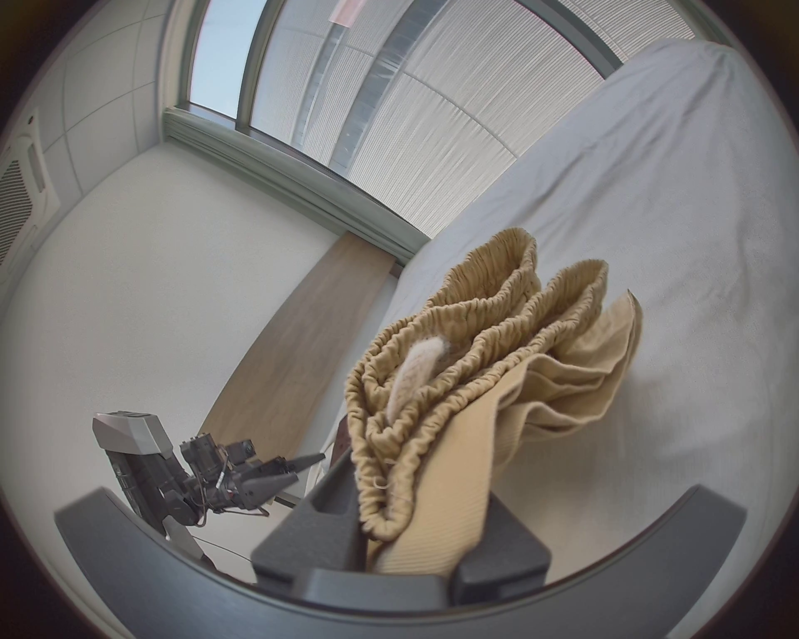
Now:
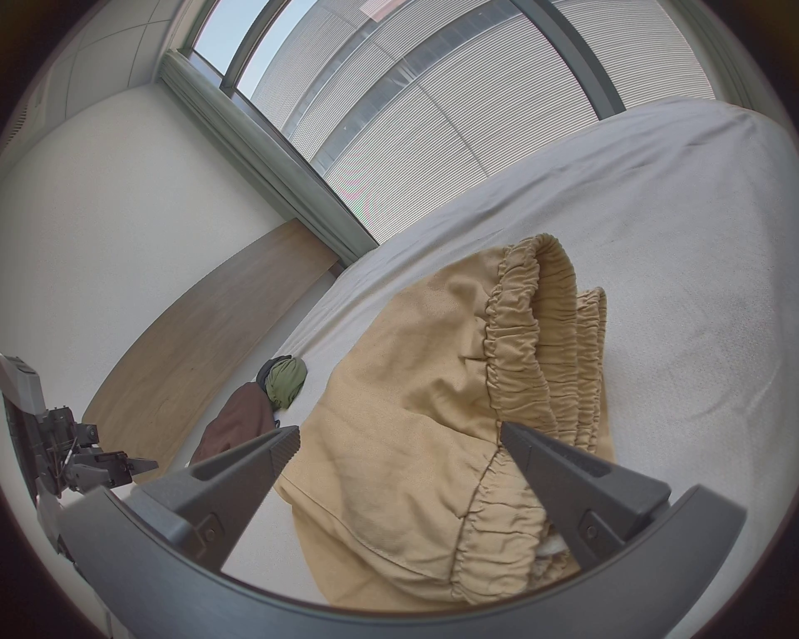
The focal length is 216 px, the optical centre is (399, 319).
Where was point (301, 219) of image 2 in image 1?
[353, 231]
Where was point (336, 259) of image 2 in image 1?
[393, 260]
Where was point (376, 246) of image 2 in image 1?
[428, 240]
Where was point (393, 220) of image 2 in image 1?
[434, 210]
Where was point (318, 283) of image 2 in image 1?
[384, 285]
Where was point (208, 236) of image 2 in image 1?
[275, 265]
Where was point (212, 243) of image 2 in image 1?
[281, 271]
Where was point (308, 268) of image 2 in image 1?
[372, 273]
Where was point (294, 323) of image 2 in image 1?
[372, 324]
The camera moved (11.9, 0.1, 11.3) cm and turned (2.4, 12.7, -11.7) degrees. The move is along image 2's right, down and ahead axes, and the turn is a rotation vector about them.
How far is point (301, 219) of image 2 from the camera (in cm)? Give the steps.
Same point in image 1: (353, 231)
Lens distortion: too large to triangulate
Depth by eye ≈ 116.8 cm
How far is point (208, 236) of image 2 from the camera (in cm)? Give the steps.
Same point in image 1: (275, 265)
Lens distortion: too large to triangulate
Depth by eye ≈ 84.7 cm
